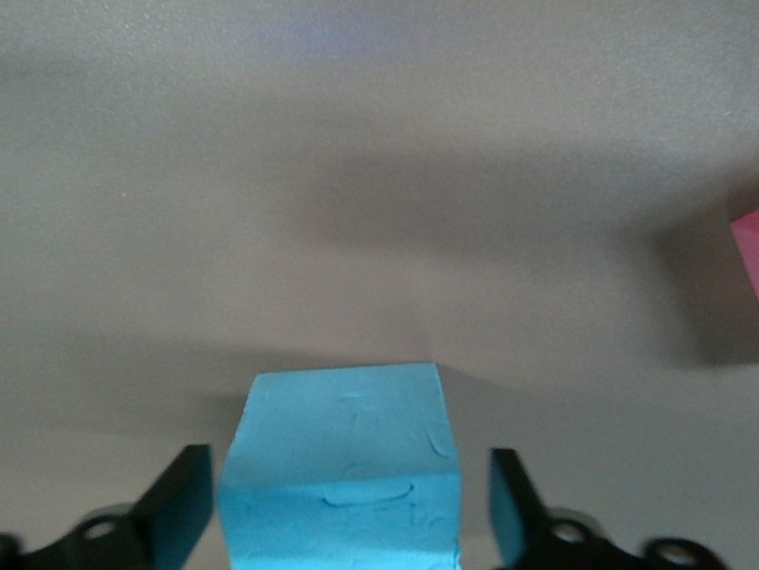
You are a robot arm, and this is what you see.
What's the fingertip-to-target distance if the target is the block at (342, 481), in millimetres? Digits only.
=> 36
